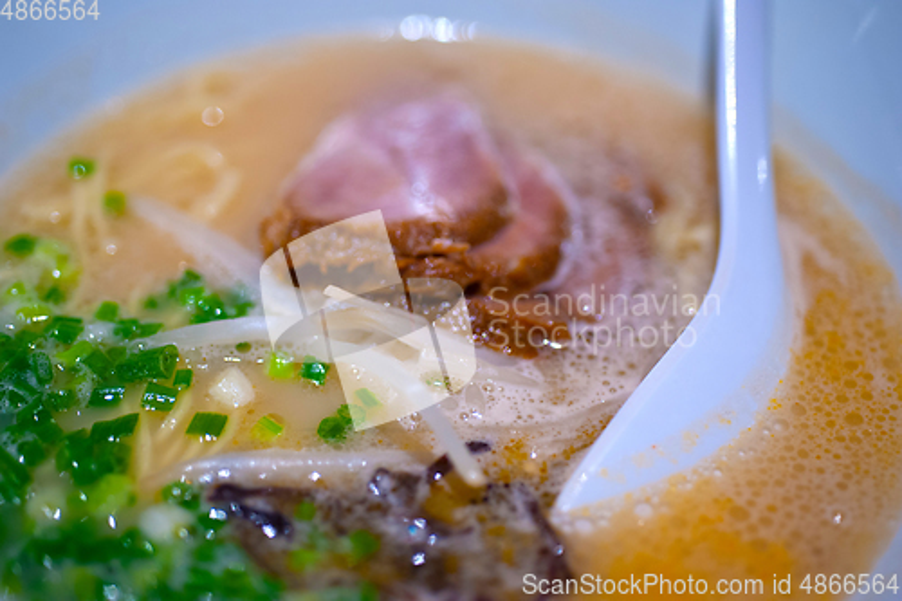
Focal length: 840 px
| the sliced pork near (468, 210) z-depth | 6.8 inches |
